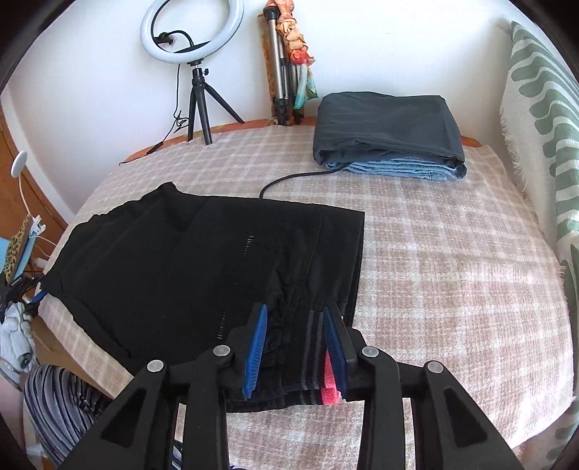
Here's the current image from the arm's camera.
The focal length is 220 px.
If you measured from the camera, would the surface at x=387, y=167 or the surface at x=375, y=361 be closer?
surface at x=375, y=361
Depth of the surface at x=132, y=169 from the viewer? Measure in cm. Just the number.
49
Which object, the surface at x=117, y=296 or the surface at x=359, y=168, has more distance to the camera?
surface at x=359, y=168
